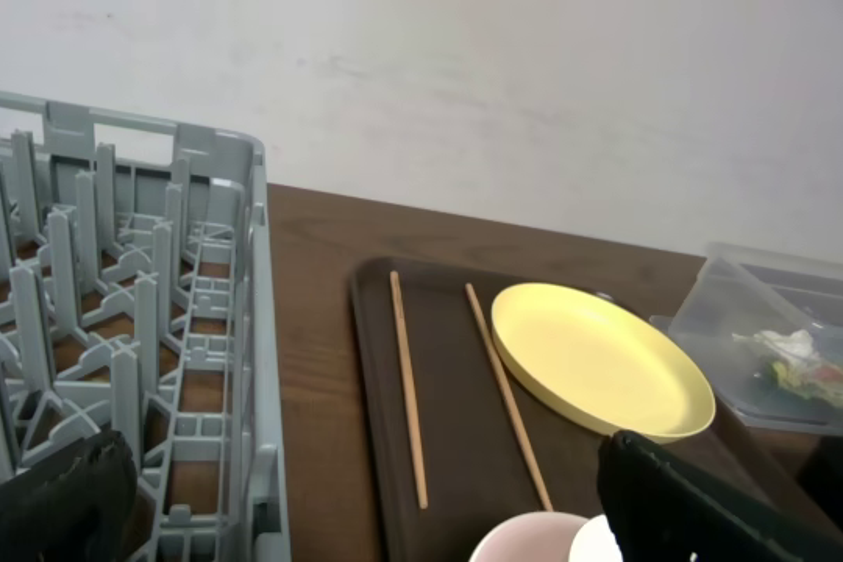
<question>Relative to the gripper, how far over to the left or right is the plate at (589,358)? Answer in a sentence.</question>
<answer>The side offset from the fingertips to the plate at (589,358) works out to 19.3 cm right.</answer>
<question>gripper pushed 20 cm where it points... still short of the plate at (589,358)? (Y/N)</question>
<answer>Y.</answer>
